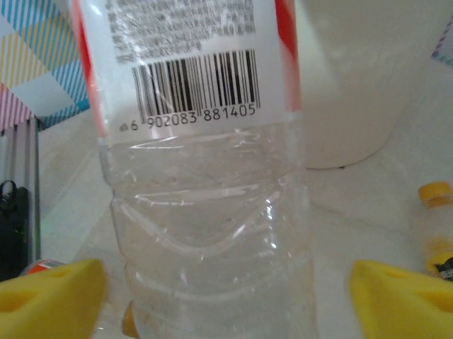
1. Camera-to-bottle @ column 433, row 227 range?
31.3 cm.
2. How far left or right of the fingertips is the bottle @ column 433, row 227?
Right 23.7 cm.
